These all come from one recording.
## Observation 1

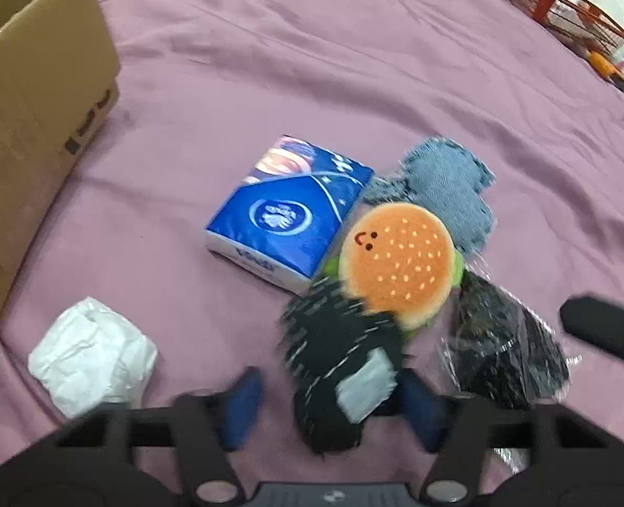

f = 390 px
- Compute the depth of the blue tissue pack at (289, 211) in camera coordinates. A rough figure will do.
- 16 cm.
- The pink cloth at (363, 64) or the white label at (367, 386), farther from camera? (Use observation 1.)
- The pink cloth.
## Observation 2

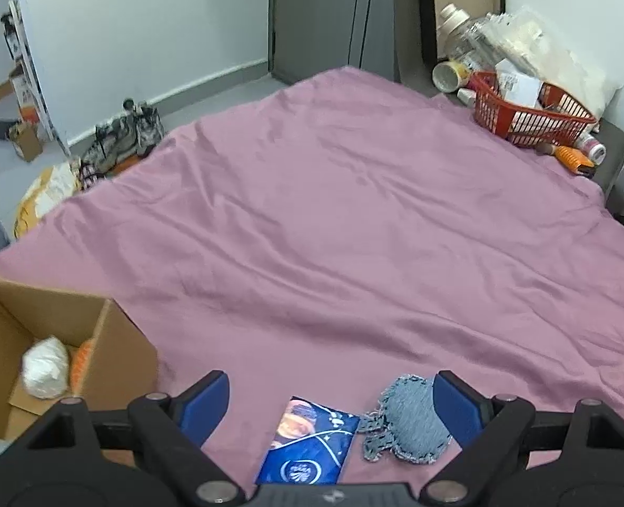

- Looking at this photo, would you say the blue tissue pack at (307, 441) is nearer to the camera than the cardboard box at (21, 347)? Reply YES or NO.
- YES.
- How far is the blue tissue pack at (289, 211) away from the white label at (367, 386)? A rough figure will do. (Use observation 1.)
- 8 cm.
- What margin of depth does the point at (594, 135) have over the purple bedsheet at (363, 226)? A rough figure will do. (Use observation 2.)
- 25 cm.
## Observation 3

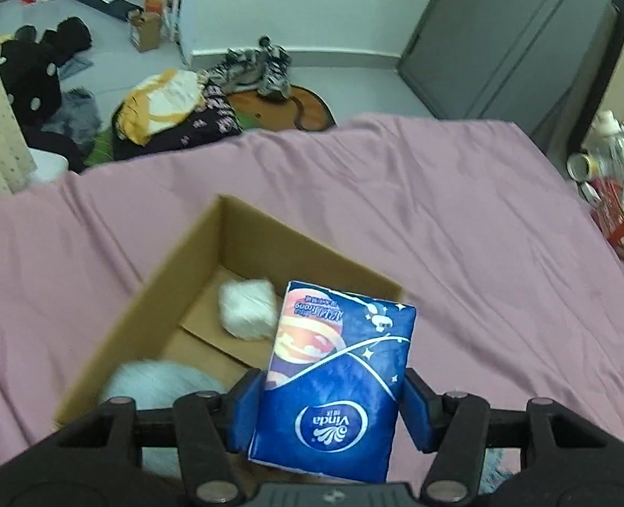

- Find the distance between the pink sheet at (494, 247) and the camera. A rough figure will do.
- 44 cm.
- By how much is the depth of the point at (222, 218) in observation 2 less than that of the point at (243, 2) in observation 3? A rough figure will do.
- 69 cm.
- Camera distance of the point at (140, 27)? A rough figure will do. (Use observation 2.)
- 107 cm.
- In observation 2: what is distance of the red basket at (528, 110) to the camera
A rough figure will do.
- 47 cm.
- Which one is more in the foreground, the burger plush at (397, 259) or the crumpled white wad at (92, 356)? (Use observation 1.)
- The crumpled white wad.
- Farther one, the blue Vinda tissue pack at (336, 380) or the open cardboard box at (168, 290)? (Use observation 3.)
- The open cardboard box.
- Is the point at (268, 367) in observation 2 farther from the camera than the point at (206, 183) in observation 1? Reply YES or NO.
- YES.
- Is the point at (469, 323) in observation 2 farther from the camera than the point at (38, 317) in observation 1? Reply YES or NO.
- YES.
